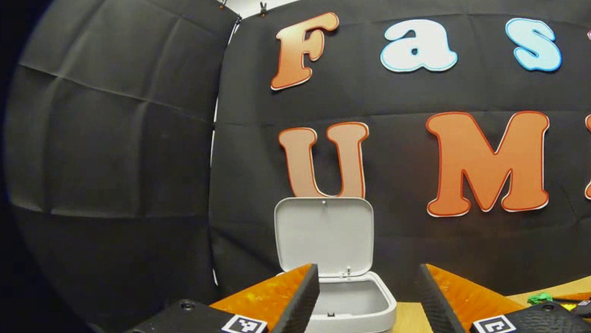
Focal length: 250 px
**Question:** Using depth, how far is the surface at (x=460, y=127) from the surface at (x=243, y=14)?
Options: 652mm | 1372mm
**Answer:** 1372mm

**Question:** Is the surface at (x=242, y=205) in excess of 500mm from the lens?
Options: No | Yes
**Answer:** Yes

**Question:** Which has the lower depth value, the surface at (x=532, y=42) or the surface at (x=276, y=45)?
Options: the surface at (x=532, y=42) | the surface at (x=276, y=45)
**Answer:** the surface at (x=532, y=42)

